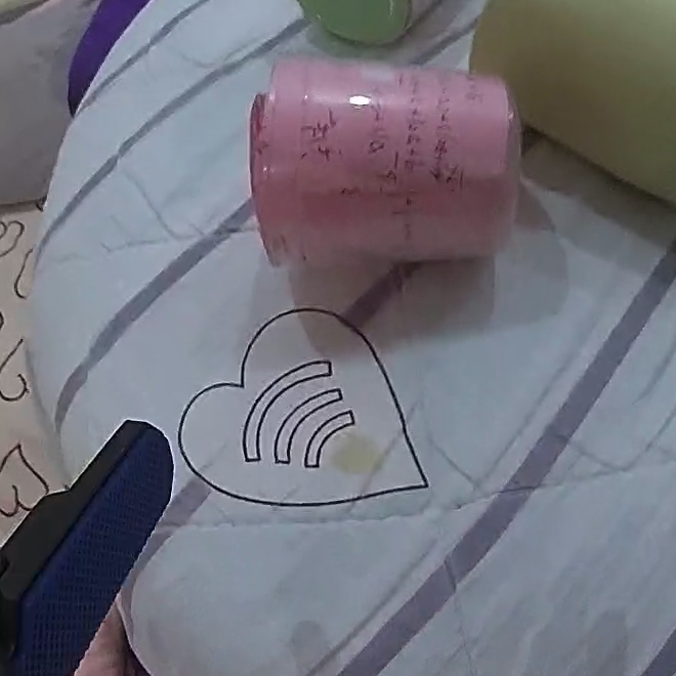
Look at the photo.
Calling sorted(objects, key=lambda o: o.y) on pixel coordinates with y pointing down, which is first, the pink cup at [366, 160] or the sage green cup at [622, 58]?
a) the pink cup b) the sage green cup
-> b
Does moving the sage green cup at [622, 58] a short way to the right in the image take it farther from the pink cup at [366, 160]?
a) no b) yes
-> b
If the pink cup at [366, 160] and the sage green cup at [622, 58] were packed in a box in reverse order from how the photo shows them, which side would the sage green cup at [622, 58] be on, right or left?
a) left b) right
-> a
